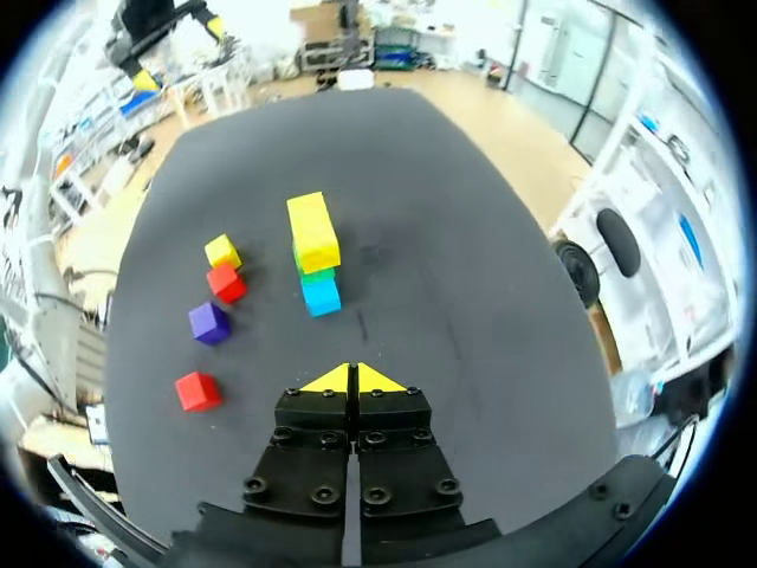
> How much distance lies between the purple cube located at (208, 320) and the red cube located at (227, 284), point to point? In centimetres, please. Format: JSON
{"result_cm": 4.1}
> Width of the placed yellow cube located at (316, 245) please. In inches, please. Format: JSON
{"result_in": 1.2}
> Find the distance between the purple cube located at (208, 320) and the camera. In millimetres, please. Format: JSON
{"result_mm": 207}
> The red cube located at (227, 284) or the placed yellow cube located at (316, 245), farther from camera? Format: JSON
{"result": "red cube"}
